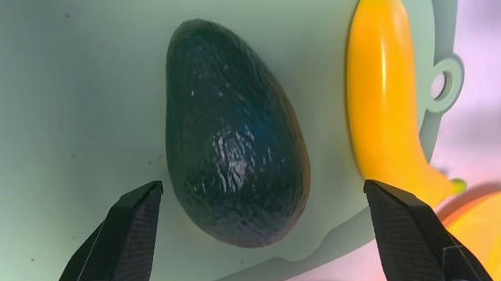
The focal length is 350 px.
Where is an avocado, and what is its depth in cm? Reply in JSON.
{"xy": [235, 167], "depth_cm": 12.8}
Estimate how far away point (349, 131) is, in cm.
20.7
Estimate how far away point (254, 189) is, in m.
0.13
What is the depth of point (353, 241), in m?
0.24
